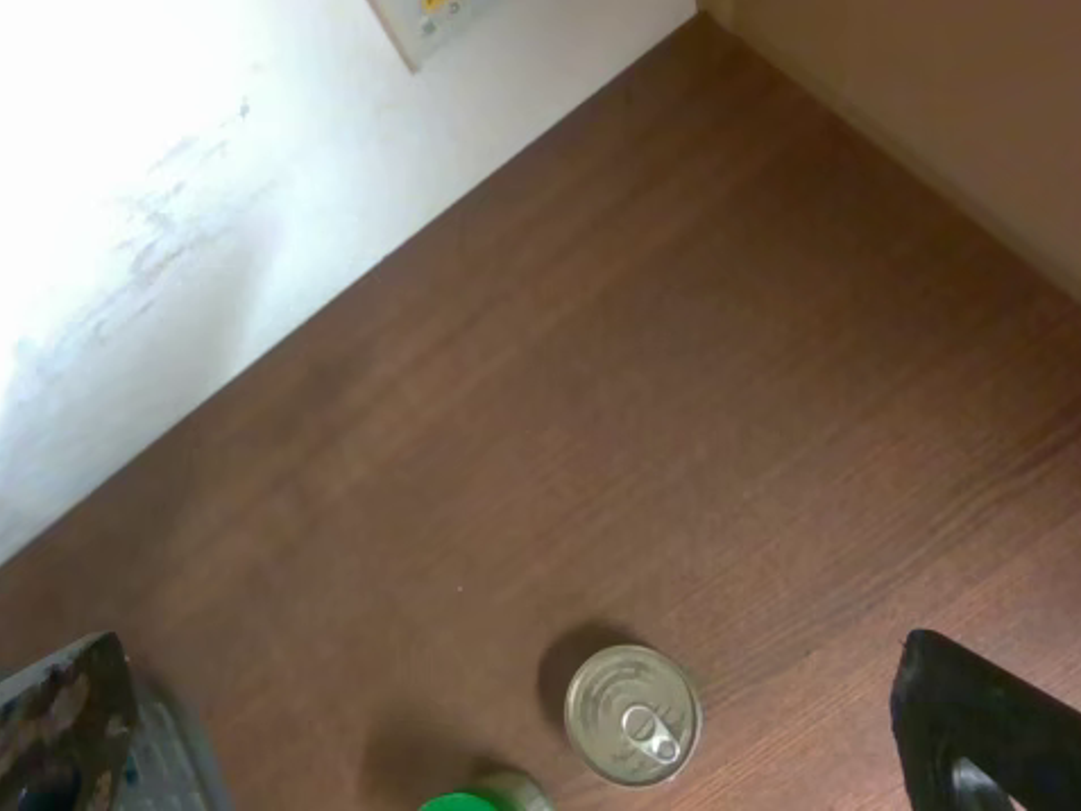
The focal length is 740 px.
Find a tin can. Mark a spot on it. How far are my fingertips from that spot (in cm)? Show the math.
Where the fingertips would meet: at (517, 670), depth ≈ 9.5 cm
Tin can: at (633, 707), depth ≈ 41.2 cm
Forward = object depth - fingertip depth = 41.2 - 9.5 = 31.7 cm
Right of the fingertips ≈ 6.4 cm
Down from the fingertips ≈ 13.8 cm
Total distance = √(forward² + right² + down²) = √(31.7² + 6.4² + 13.8²) = 35.2 cm
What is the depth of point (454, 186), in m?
0.588
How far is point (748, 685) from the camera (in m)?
0.427
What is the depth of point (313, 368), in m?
0.590
